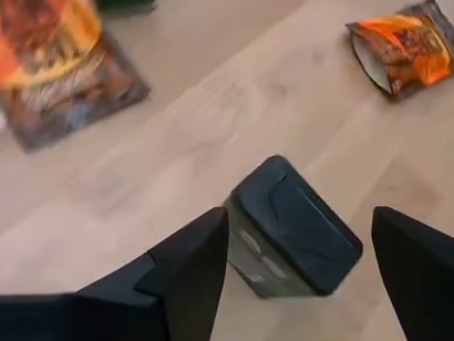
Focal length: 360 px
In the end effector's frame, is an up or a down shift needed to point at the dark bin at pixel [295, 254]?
Down
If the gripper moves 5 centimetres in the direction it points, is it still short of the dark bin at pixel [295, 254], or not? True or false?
False
